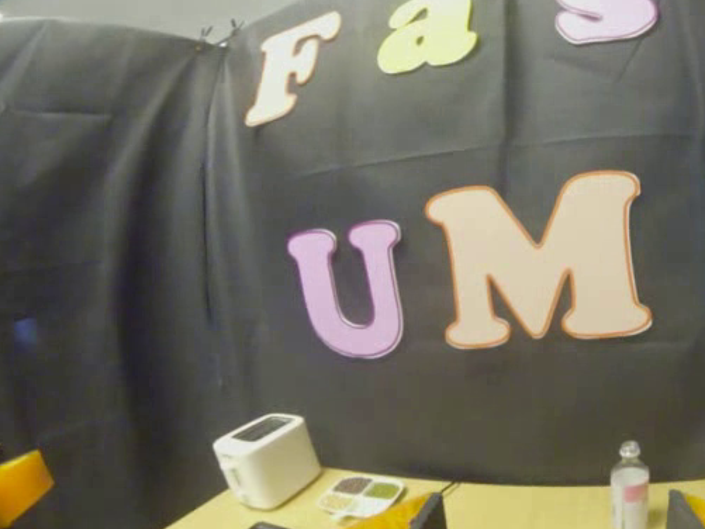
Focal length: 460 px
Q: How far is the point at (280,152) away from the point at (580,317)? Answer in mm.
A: around 813 millimetres
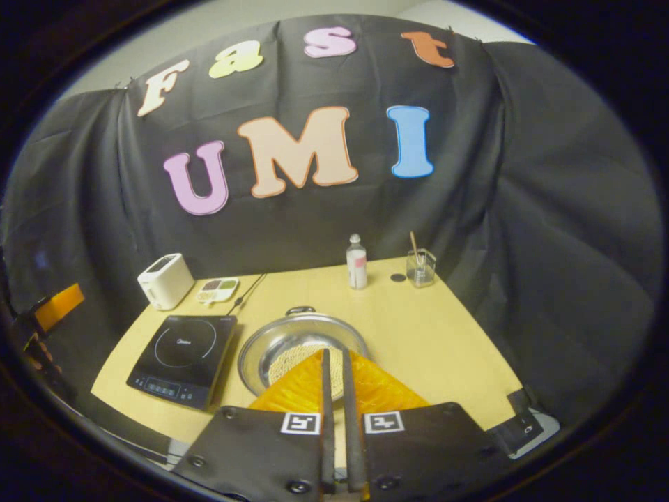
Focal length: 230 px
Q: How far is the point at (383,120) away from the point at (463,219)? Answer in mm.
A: around 523 millimetres
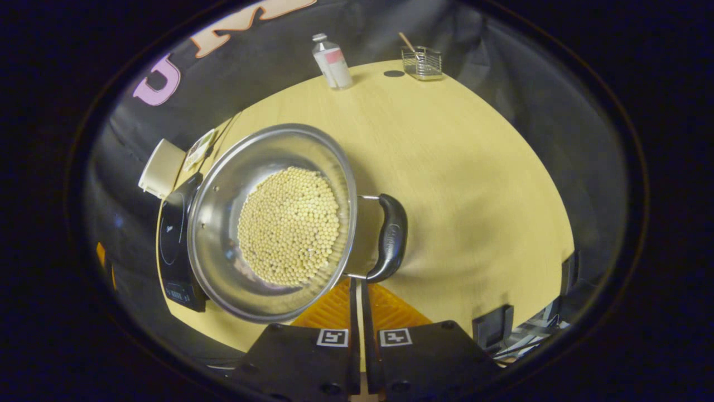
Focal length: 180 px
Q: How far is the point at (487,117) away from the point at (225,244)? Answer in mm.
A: around 540 millimetres
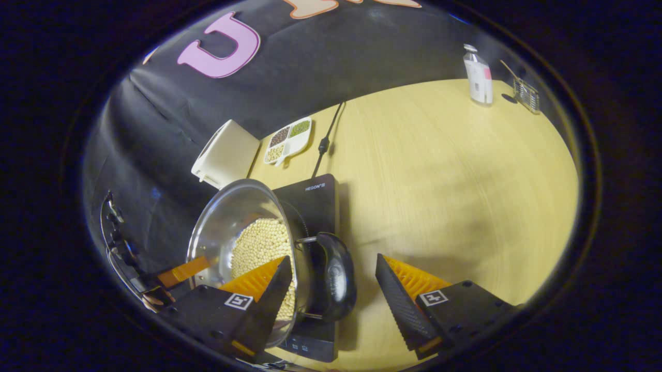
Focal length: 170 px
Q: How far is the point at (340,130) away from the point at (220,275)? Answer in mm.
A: around 453 millimetres
